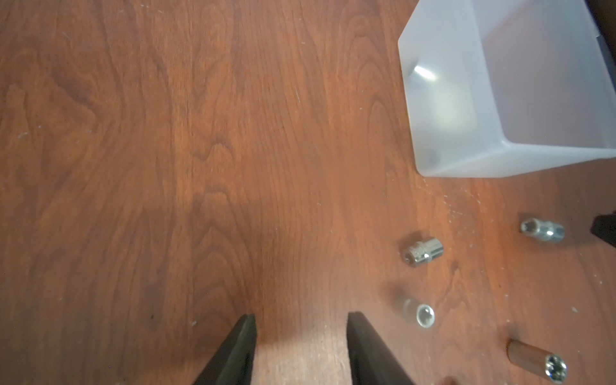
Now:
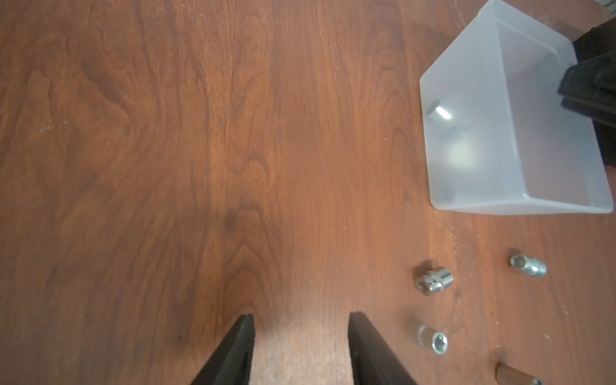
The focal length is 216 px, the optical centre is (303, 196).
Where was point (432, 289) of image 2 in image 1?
[418, 260]
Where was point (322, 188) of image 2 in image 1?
[291, 165]
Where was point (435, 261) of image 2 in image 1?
[425, 232]
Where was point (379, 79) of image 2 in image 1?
[350, 47]
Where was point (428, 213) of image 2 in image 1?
[415, 181]
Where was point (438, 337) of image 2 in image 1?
[424, 309]
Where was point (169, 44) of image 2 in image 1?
[130, 43]
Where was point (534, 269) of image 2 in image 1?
[549, 234]
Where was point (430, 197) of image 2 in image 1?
[416, 164]
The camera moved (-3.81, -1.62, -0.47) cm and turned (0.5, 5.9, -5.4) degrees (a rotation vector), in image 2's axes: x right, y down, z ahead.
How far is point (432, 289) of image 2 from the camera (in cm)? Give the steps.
In image 1: (418, 260)
Lens distortion: small
Without the rotation = (418, 260) rotated by (-0.5, -5.9, 5.4) degrees = (385, 268)
Disparity in x = 385 - 432 = -47 px
Pixels from centre = 385 - 303 = 82 px
Depth = (focal length * move right - pixels from centre * move ahead) / disparity = (216 * (-3.81) - 82 * (-0.47)) / (-47) = (-822.96 - (-38.54)) / (-47) = -784.42 / (-47) = 16.7 cm
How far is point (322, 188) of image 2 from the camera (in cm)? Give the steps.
In image 1: (291, 165)
Lens distortion: small
Without the rotation = (291, 165) rotated by (-0.5, -5.9, 5.4) degrees = (271, 165)
Disparity in x = 271 - 322 = -51 px
Pixels from centre = 271 - 303 = -32 px
Depth = (focal length * move right - pixels from centre * move ahead) / disparity = (216 * (-3.81) - (-32) * (-0.47)) / (-51) = (-822.96 - 15.04) / (-51) = -838 / (-51) = 16.4 cm
